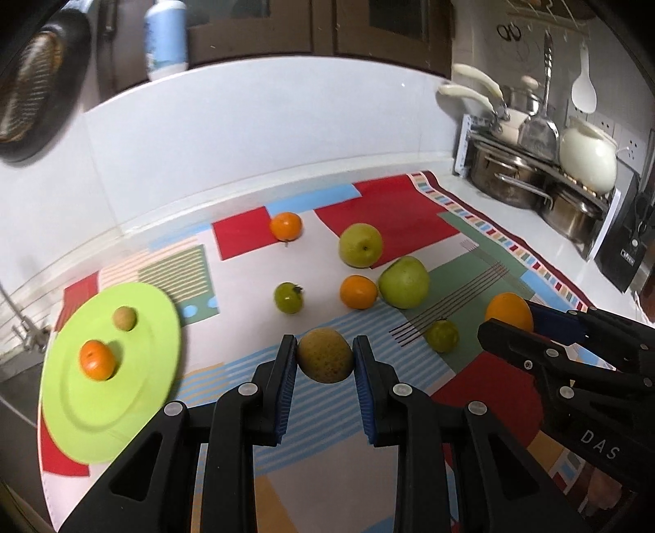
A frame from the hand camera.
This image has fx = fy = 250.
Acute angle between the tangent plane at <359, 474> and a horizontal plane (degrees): 0
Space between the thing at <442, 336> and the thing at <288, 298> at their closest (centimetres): 11.5
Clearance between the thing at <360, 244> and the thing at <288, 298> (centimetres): 6.5
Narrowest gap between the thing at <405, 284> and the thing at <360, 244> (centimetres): 4.0
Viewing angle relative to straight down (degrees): 49
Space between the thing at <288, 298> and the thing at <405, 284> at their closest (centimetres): 7.2
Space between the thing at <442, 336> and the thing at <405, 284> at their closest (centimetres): 2.8
